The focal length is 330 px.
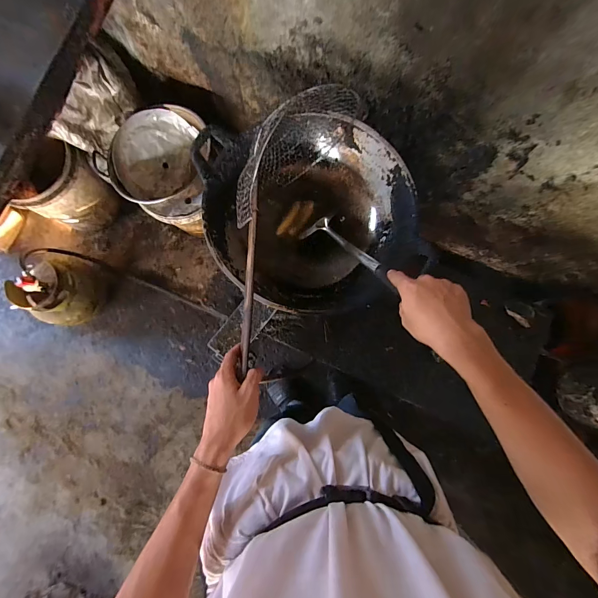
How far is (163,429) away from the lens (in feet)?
4.745

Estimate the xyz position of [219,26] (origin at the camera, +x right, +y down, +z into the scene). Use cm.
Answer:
(-21.0, -71.9, 87.7)

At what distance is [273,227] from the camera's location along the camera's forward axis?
806 mm

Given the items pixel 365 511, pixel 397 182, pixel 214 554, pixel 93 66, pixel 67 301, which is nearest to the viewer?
pixel 365 511

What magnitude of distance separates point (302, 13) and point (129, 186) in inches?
29.46

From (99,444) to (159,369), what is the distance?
0.417 meters

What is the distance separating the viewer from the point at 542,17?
0.563 m

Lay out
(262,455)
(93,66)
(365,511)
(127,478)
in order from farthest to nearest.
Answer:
(127,478) > (93,66) > (262,455) > (365,511)

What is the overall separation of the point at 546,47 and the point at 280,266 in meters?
0.654

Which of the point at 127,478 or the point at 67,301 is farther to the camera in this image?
the point at 127,478

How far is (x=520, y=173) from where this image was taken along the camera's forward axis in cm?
93.1

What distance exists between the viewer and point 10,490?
4.898ft

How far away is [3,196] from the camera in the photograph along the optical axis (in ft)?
2.614

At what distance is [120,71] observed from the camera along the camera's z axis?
1.104 m

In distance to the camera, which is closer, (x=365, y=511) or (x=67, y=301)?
(x=365, y=511)

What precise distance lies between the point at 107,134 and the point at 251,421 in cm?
127.0

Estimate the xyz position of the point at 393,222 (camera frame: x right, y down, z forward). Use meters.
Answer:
(0.212, -0.173, 0.747)

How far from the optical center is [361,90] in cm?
85.9

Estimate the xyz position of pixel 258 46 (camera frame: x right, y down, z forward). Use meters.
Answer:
(-0.107, -0.663, 0.872)

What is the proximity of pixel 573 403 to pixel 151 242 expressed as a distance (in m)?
2.181

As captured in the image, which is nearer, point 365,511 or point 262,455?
point 365,511

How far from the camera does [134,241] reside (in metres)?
1.606

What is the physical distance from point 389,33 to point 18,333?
193.9 centimetres
